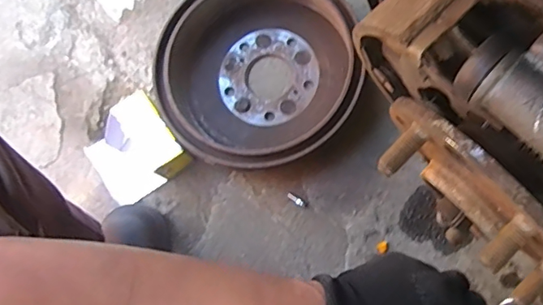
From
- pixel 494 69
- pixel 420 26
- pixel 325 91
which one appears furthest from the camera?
pixel 325 91

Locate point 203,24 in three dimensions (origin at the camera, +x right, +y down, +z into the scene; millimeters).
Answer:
(-89, -173, 676)

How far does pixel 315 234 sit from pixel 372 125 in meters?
0.158

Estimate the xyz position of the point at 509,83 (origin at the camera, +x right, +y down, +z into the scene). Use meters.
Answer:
(0.092, -0.026, 0.177)

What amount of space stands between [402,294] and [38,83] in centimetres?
62.0

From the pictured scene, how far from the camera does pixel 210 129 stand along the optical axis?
690 millimetres

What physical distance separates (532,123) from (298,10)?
1.743ft

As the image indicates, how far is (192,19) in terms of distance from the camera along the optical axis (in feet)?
2.193

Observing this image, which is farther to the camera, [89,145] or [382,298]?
[89,145]

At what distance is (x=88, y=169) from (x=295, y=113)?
0.289 metres

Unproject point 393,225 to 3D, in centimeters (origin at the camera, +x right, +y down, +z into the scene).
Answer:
(15.6, 9.2, 61.8)

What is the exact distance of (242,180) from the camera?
0.673 meters

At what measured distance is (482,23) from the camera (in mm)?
213

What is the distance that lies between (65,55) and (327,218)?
1.474 feet

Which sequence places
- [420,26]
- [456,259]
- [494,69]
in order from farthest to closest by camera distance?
[456,259], [420,26], [494,69]

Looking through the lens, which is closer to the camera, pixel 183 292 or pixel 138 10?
pixel 183 292

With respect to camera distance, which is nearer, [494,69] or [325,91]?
[494,69]

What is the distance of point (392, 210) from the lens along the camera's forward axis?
621 millimetres

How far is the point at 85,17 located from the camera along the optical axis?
0.760 metres

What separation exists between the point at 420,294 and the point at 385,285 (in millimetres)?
25

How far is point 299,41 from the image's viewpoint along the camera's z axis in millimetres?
674

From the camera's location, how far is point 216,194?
0.682 meters

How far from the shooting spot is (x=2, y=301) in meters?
0.274
